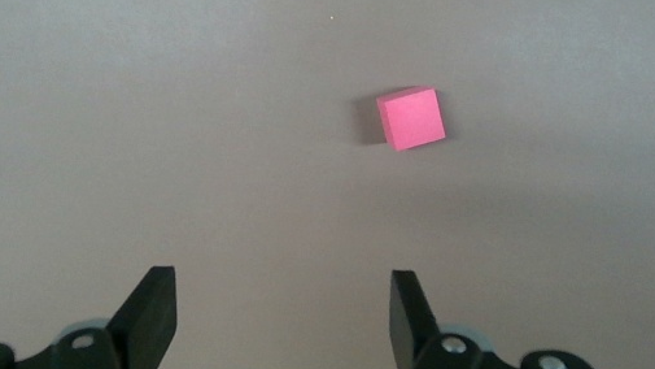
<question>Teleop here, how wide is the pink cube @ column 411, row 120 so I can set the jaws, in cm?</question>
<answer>Something like 6.7cm.</answer>
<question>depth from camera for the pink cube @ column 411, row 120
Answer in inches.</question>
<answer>Roughly 22.7in from the viewpoint.</answer>
